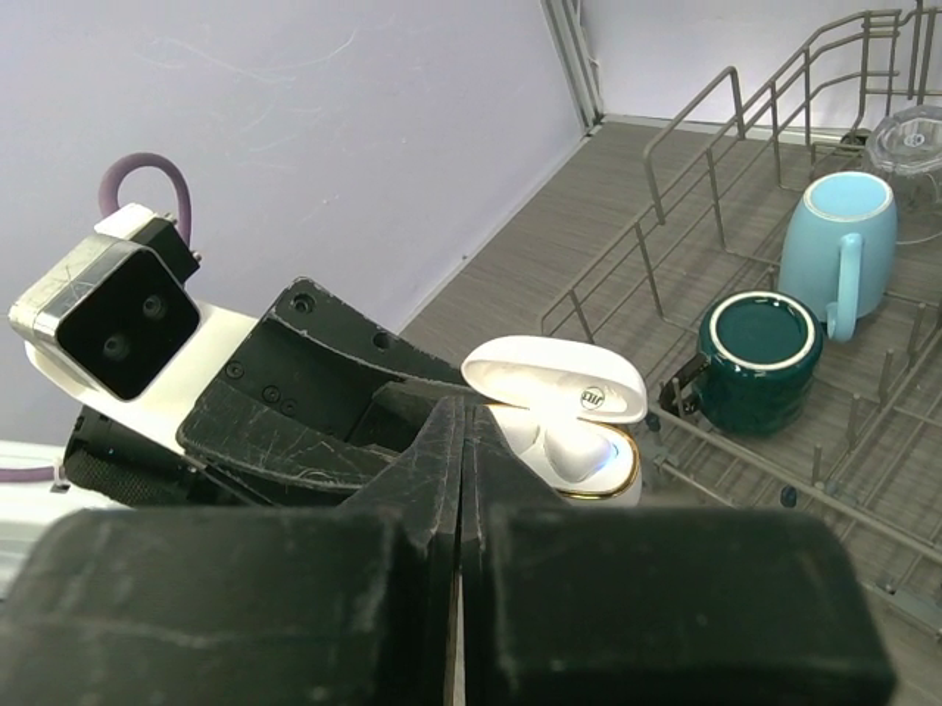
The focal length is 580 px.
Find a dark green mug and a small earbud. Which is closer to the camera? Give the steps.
Dark green mug: pixel (760, 341), depth ~ 40.5 cm
Small earbud: pixel (577, 449), depth ~ 15.0 cm
Depths: 15.0 < 40.5
Closer: small earbud
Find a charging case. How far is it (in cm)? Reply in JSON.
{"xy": [548, 383], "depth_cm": 16.3}
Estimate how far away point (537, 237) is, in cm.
76.6
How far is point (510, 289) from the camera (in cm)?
72.6
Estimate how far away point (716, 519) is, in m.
0.034
